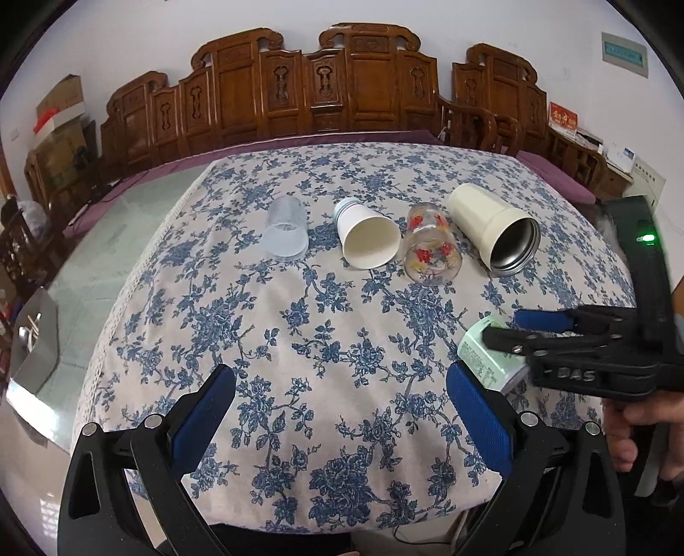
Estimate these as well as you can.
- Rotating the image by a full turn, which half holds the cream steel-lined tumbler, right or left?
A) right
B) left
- A
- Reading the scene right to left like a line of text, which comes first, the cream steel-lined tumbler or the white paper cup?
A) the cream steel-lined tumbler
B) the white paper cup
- A
